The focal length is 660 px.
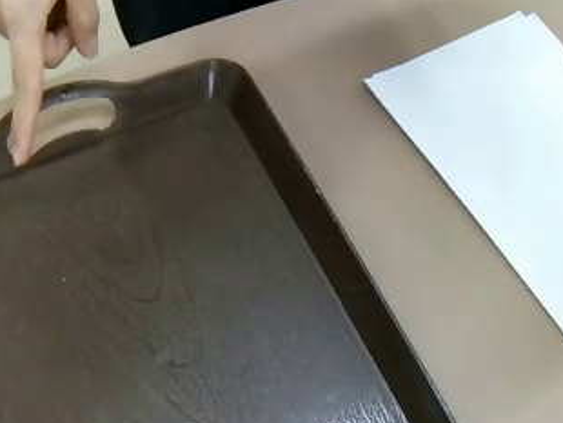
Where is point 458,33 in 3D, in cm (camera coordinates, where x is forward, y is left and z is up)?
(58.2, -16.2, 16.9)

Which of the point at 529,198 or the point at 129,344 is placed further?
the point at 529,198

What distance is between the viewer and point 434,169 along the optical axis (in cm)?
50.6

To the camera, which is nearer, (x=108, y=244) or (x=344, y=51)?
(x=108, y=244)

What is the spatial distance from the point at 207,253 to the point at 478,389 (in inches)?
8.29

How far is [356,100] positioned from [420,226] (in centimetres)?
11.8

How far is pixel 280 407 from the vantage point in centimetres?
40.3

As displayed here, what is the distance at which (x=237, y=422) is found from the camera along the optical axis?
395 millimetres

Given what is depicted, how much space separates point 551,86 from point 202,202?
0.34 metres

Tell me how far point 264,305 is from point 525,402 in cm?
19.9

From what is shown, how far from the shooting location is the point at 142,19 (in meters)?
0.85

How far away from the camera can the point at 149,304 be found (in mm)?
423

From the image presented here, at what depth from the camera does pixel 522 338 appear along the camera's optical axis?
45.1 cm

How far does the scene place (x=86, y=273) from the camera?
42.6cm

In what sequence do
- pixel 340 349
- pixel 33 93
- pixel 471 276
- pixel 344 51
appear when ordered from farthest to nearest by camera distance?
pixel 344 51, pixel 471 276, pixel 340 349, pixel 33 93

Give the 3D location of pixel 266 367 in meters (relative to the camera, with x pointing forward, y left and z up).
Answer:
(0.413, 0.010, -0.100)

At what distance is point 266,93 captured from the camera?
1.696 feet

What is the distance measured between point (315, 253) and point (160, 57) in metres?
0.21

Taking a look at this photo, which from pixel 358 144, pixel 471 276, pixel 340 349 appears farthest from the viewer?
pixel 358 144

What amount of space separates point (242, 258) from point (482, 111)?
250 mm

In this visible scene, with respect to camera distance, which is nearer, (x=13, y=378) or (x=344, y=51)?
(x=13, y=378)

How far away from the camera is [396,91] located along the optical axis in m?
0.54

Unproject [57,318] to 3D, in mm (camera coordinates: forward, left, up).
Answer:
(409, 148, -68)
